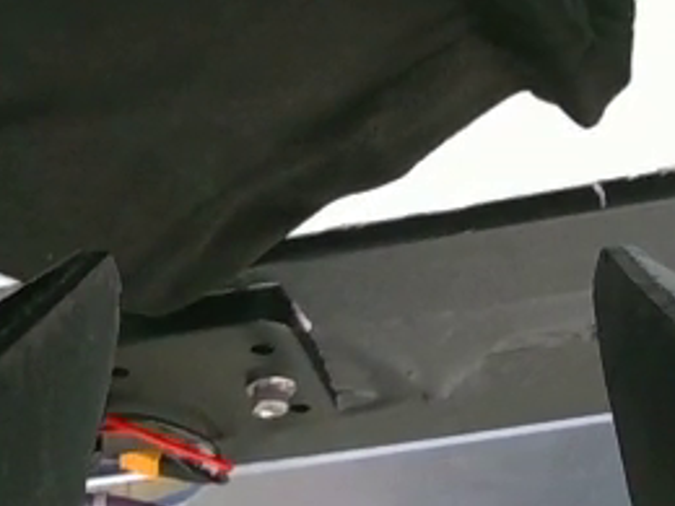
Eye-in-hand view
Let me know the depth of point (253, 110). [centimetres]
The camera is 19.9cm from point (253, 110).
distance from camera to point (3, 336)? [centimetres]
Estimated at 10.9cm.
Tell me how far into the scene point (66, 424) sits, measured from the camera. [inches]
About 5.0in from the camera.
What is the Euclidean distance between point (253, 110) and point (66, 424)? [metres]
0.088m
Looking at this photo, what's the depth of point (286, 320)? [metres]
The camera is 0.272m from point (286, 320).
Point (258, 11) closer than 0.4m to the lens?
yes
